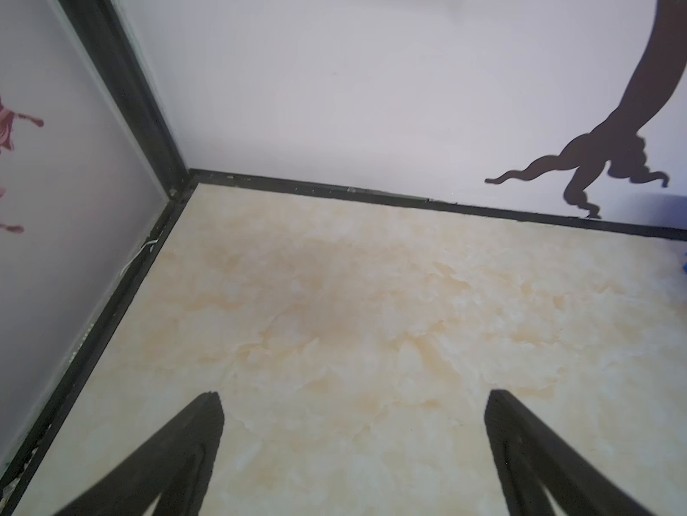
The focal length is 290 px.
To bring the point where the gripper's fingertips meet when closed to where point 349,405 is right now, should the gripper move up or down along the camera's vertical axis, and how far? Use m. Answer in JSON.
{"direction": "down", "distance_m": 0.076}

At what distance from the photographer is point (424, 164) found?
0.397 meters

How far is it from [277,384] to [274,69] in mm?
313

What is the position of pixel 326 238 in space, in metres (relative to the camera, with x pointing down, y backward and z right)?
(-0.023, -0.365, -0.021)

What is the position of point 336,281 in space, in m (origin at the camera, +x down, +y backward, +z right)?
(0.025, -0.333, -0.008)

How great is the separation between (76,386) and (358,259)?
0.292m

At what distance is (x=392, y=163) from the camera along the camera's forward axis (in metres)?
0.401

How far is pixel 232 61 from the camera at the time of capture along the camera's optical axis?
319 millimetres

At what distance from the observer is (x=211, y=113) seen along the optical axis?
367mm

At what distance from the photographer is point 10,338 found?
10.00 inches

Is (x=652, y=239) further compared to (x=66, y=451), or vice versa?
(x=652, y=239)

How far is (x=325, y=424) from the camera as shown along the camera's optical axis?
0.836ft

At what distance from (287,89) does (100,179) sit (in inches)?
8.91

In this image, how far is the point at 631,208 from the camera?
42.0cm

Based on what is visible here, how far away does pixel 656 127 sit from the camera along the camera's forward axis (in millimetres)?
337

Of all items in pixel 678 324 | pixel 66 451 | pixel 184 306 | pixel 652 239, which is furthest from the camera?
pixel 652 239

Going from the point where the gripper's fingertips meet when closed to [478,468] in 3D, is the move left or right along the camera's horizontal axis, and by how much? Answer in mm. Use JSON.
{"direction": "right", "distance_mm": 111}

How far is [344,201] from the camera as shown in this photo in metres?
0.403

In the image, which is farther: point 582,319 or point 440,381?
point 582,319

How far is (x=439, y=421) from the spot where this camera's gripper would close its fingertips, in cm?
20.5

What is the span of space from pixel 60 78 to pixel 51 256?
15.2cm

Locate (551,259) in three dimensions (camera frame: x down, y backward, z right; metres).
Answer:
(0.001, -0.369, 0.270)

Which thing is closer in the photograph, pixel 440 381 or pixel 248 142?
pixel 440 381

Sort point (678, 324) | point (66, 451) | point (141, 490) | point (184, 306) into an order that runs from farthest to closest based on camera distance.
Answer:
point (678, 324) → point (184, 306) → point (66, 451) → point (141, 490)

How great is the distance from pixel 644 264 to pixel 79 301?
2.226ft

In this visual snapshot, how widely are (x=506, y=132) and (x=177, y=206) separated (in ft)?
1.463

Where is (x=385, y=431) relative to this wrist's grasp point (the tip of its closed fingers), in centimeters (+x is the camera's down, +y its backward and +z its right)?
(9.2, -15.8, 3.5)
